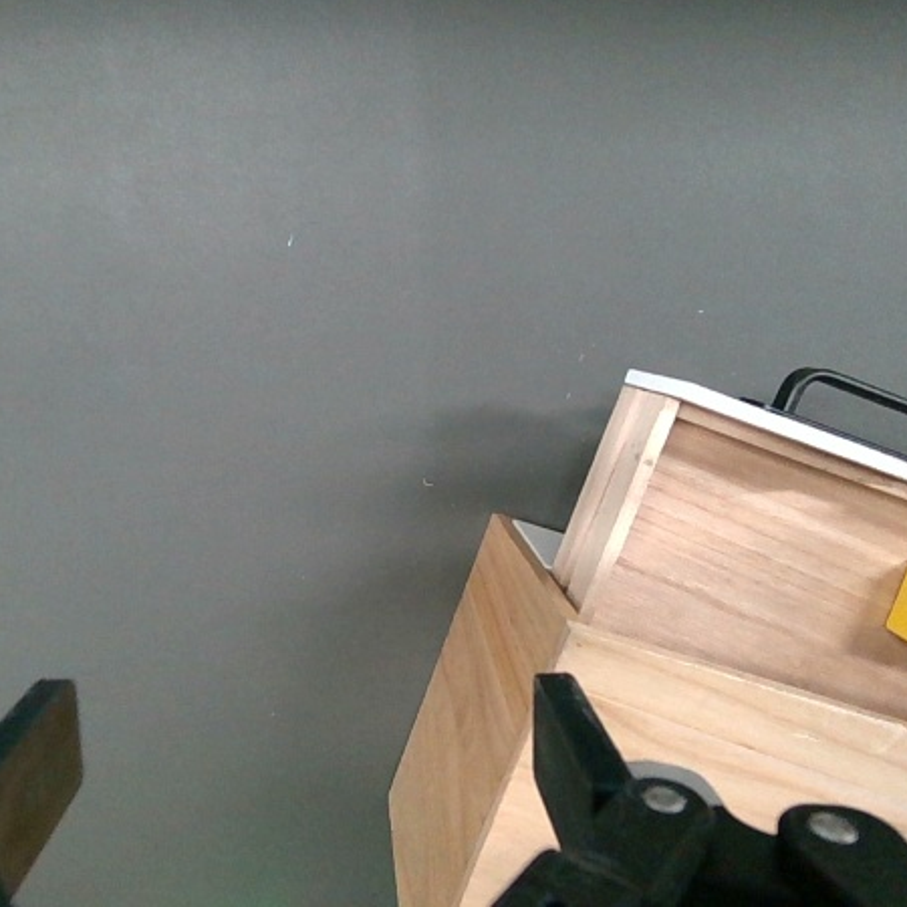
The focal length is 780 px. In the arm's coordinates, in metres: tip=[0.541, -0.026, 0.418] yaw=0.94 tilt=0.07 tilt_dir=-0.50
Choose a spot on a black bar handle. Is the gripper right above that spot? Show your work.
Black bar handle: pixel (799, 381)
Spot straight below the gripper: (340, 425)
Error right in the picture ≈ 0.258 m
Error up in the picture ≈ 0.041 m
Picture right, in the arm's axes = (cos(yaw), sin(yaw)) = (cos(0.94), sin(0.94)) = (0.590, 0.808)
Picture up, in the arm's axes = (-sin(yaw), cos(yaw)) = (-0.808, 0.590)
Move = error right * picture right + error up * picture up = 0.258 * (0.590, 0.808) + 0.041 * (-0.808, 0.590) = (0.119, 0.233) m
New position = tip + move = (0.541, -0.026) + (0.119, 0.233) = (0.660, 0.207) m
Distance to move = sqrt(0.119^2 + 0.233^2) = 0.262 m
Lined up (within 0.02 m)? 0.262 >= 0.02, so no
